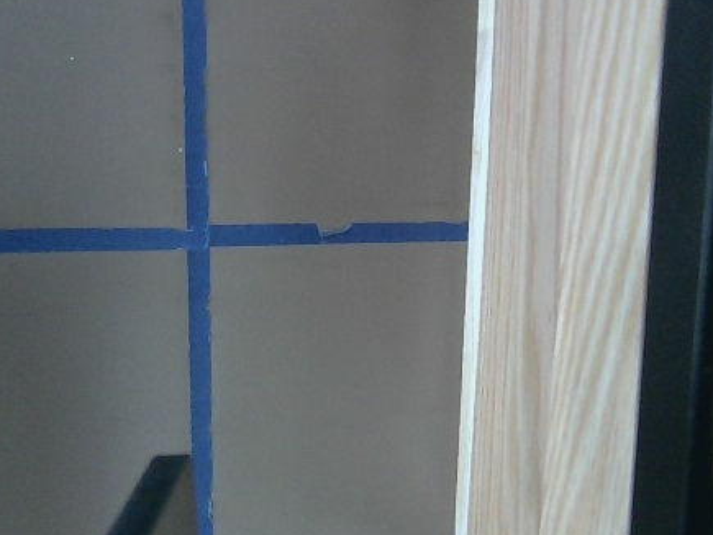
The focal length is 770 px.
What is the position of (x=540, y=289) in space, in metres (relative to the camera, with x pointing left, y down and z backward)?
(-0.075, 0.009, -0.314)

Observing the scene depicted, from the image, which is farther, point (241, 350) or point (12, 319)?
point (241, 350)

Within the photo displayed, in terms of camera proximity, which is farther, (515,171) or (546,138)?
(515,171)

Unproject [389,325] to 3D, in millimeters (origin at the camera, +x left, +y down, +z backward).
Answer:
(-16, 28, -372)

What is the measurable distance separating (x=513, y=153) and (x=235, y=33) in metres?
0.128

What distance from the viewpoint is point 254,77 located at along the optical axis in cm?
33.1

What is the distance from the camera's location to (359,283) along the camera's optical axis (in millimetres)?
363

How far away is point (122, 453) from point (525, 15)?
0.257 m

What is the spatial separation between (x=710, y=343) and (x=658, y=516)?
0.099 feet

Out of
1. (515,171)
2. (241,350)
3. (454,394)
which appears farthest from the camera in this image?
(454,394)

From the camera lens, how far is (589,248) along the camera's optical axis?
20.8 centimetres

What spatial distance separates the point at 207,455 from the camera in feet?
1.167

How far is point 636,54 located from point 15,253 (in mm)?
247

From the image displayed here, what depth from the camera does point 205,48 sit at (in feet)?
1.061

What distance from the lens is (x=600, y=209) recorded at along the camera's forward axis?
0.204 meters

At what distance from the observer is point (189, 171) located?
33.0cm

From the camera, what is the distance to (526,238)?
1.059 ft

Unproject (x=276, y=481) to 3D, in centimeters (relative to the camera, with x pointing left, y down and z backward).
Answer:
(3.9, 10.3, -36.9)

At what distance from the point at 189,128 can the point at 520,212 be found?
145 mm

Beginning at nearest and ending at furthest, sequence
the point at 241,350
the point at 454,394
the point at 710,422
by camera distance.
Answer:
the point at 710,422 → the point at 241,350 → the point at 454,394

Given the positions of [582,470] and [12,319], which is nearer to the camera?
[582,470]

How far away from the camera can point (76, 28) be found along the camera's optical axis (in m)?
0.307

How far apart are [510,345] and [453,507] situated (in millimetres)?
115
